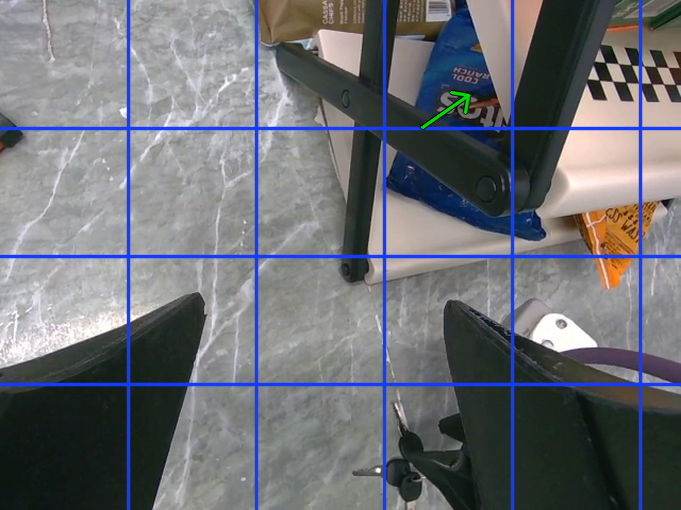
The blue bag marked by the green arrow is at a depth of 16.1 inches.
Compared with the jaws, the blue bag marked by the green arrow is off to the right.
